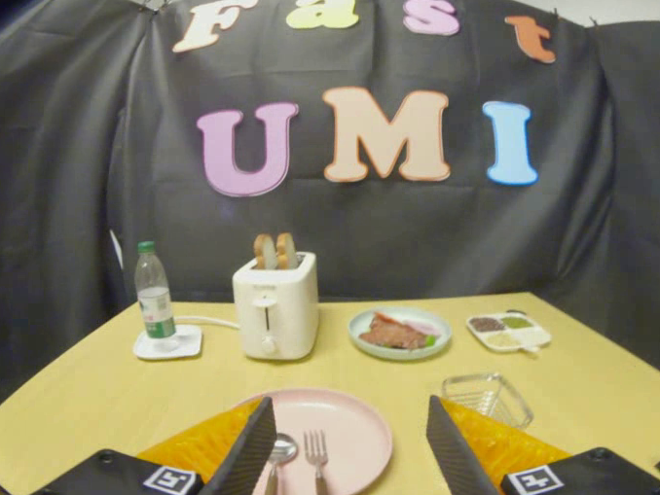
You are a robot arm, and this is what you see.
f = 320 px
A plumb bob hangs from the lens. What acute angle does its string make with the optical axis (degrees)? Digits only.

77

